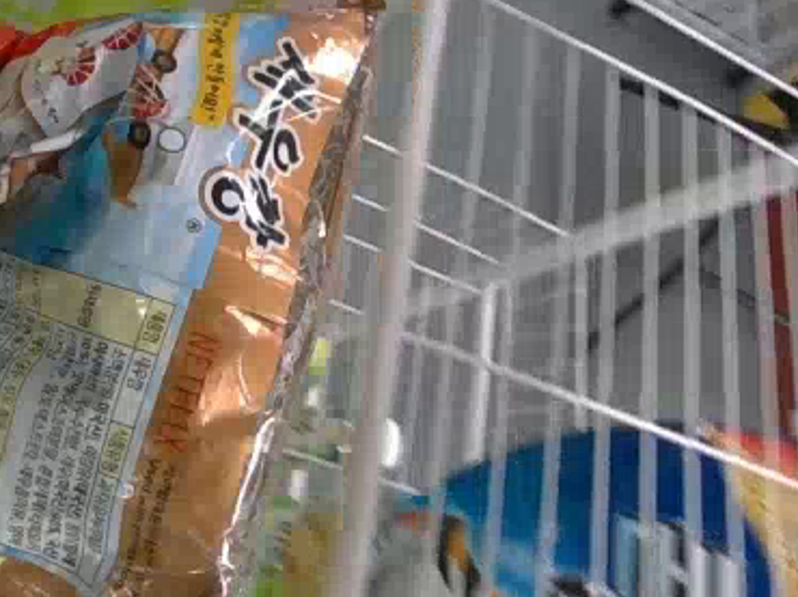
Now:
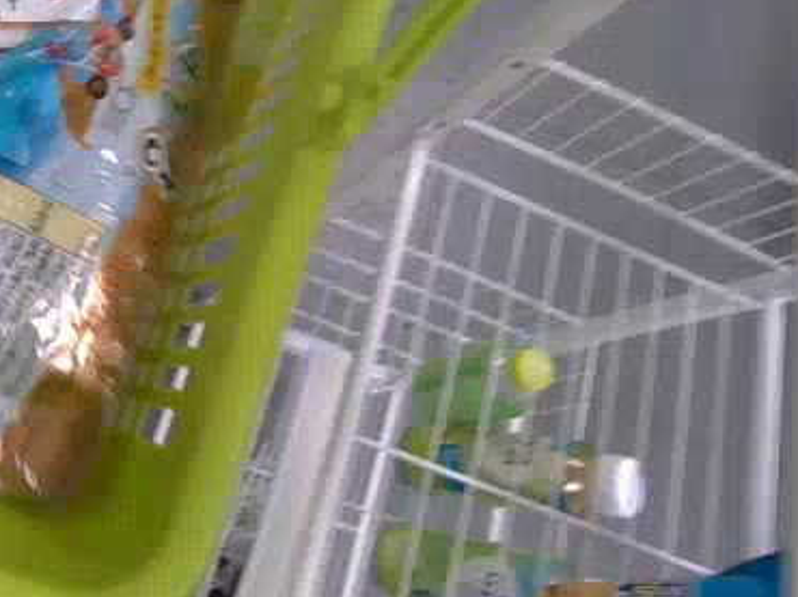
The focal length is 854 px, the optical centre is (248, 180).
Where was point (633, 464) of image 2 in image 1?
[395, 425]
